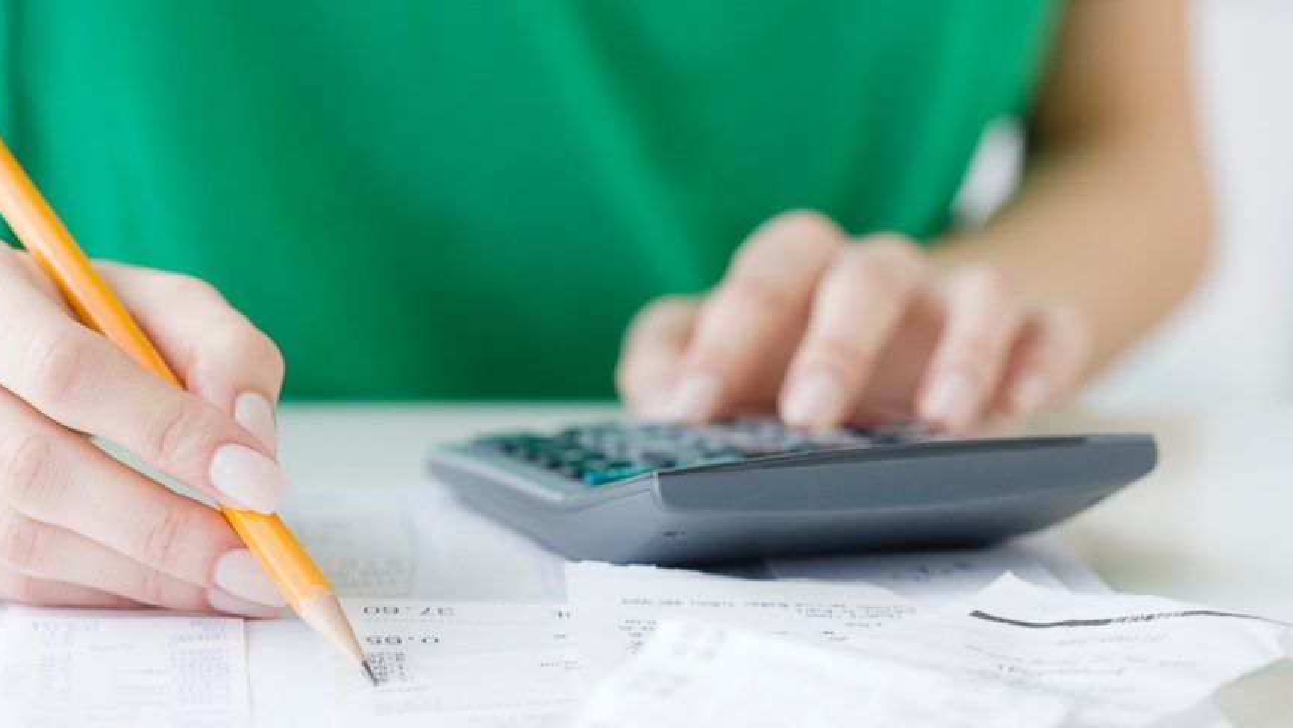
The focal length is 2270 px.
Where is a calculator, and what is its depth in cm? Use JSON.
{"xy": [781, 486], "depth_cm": 50.7}
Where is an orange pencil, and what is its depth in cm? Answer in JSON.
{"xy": [120, 331], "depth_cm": 49.6}
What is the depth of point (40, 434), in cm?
48.0
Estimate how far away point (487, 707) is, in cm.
43.1
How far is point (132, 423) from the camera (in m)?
0.47
